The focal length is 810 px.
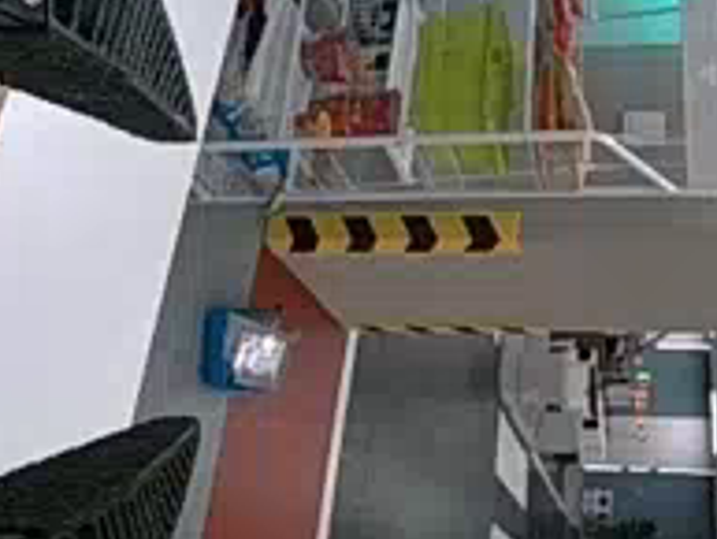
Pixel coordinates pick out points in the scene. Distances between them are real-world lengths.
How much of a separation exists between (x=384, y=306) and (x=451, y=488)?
101.48 inches

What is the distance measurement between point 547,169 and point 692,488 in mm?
12304

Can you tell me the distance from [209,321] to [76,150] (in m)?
1.751

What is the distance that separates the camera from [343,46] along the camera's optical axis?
189.9 cm

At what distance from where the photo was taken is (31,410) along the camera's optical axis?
50.4 cm

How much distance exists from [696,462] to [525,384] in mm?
6284

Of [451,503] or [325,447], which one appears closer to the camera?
[325,447]

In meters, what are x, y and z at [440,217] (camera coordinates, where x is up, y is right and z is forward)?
(0.156, 0.252, 2.416)

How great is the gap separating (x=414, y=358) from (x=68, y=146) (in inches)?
153.95

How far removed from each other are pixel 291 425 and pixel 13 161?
246.4 cm

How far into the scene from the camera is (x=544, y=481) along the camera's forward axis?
9553 mm

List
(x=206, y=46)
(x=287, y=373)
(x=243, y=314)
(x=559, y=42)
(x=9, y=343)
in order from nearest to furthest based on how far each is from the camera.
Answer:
(x=9, y=343) → (x=206, y=46) → (x=559, y=42) → (x=243, y=314) → (x=287, y=373)

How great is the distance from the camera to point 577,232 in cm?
228.7

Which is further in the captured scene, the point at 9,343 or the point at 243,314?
the point at 243,314

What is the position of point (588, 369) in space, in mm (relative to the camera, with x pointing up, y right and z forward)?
(-1158, 2662, 9016)

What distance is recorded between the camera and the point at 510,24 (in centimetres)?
201.1

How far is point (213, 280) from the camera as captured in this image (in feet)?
7.616

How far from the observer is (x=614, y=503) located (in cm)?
1269.9

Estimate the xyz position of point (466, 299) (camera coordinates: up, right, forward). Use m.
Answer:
(-0.104, 0.386, 2.825)

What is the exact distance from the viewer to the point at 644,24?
8.153 feet

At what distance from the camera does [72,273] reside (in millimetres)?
540

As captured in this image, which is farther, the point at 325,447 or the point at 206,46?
the point at 325,447

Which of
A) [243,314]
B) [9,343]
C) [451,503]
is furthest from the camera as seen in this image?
[451,503]
